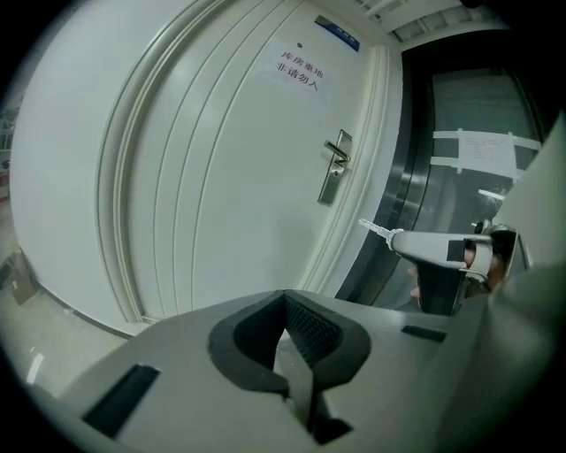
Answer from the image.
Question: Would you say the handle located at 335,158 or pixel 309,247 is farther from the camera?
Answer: pixel 309,247

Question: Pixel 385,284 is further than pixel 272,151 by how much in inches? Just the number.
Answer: 9.2

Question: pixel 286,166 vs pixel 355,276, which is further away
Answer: pixel 355,276

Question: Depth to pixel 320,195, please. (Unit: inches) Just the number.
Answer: 21.3

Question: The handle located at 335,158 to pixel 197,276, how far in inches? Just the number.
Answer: 29.3

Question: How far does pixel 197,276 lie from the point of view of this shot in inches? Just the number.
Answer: 18.6

